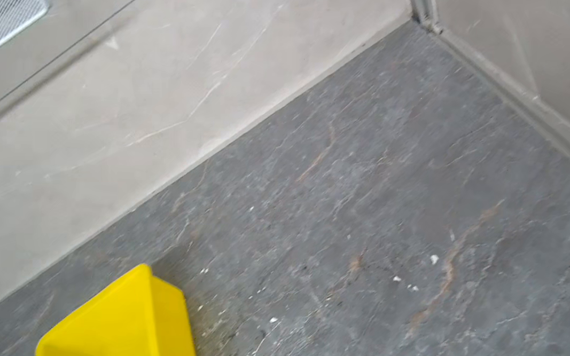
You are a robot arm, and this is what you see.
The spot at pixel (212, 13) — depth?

57.9 cm, roughly.

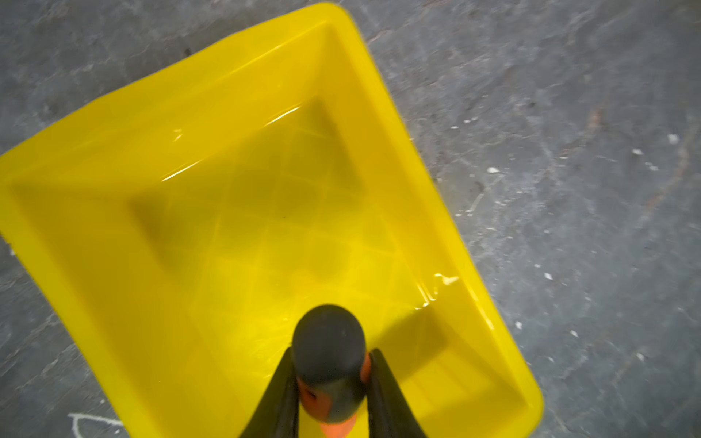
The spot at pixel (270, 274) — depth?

18.6 cm, roughly.

